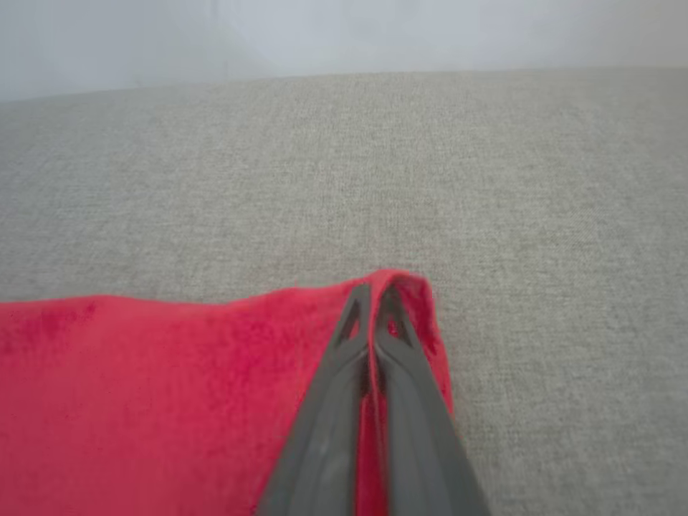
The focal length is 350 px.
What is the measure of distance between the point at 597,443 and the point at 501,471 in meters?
0.029

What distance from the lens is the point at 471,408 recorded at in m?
0.095

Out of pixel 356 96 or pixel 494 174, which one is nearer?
pixel 494 174

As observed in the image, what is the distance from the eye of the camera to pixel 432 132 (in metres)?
0.176

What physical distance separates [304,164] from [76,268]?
100mm

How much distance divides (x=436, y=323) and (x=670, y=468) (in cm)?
7.5

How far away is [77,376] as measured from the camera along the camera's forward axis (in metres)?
0.116

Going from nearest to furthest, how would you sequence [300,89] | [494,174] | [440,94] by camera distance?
[494,174]
[440,94]
[300,89]

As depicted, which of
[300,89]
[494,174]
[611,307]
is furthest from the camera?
[300,89]

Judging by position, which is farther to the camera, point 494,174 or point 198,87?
point 198,87

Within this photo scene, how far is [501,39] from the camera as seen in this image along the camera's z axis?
333mm

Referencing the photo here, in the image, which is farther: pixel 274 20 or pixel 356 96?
pixel 274 20

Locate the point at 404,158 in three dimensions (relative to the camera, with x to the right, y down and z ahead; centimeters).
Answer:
(2.9, -4.6, 16.5)

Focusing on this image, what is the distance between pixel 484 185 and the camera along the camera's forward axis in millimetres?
147

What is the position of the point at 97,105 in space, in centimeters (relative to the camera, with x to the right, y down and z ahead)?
(-15.3, -9.4, 24.1)

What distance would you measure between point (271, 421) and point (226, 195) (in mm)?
100

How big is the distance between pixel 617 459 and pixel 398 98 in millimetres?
193

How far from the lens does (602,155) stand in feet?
0.501

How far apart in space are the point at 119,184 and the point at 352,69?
0.276 meters

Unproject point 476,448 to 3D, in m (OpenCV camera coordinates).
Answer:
(0.036, 0.052, 0.089)

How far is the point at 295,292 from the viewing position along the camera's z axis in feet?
0.406

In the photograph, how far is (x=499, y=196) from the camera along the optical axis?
14.3cm

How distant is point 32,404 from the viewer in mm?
112
